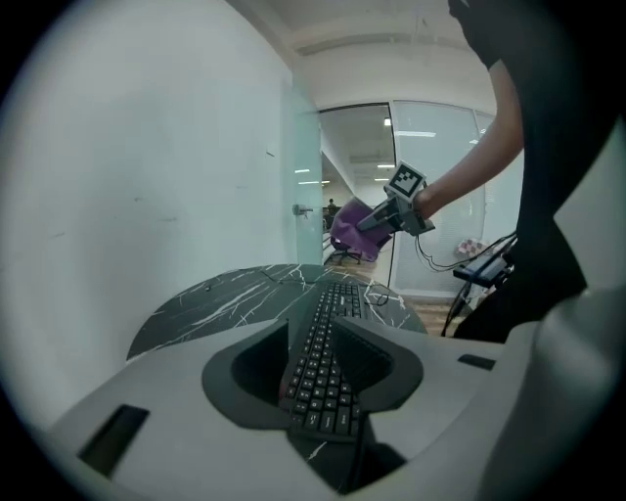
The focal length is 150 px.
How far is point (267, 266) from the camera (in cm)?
74.7
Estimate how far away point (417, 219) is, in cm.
28.7
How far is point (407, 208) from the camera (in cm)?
27.2
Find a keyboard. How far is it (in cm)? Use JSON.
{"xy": [323, 385], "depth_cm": 17.4}
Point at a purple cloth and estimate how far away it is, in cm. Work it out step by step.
Pixel: (370, 241)
Opposite edges: (338, 212), (384, 244)
Size in pixels = sqrt((384 - 338)^2 + (244 - 212)^2) = 56 px
Actual size ≈ 14.8 cm
Depth = focal length * actual size / size in pixels = 150 * 14.8 / 56 = 39.6 cm
